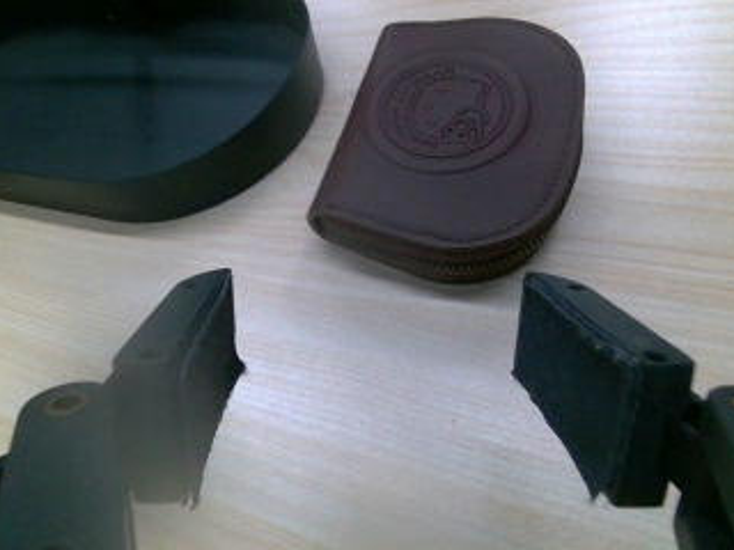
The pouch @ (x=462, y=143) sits 178 mm from the camera.
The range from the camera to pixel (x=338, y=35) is 270 mm.
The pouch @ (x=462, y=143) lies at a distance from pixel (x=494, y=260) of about 44 mm.
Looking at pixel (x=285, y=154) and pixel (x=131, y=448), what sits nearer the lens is pixel (x=131, y=448).
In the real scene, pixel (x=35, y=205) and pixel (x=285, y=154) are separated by 129 mm, point to point.
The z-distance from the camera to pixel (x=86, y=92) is 279 mm.
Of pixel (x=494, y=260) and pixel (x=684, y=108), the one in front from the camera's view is pixel (x=494, y=260).
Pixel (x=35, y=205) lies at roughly 234 mm from the camera.
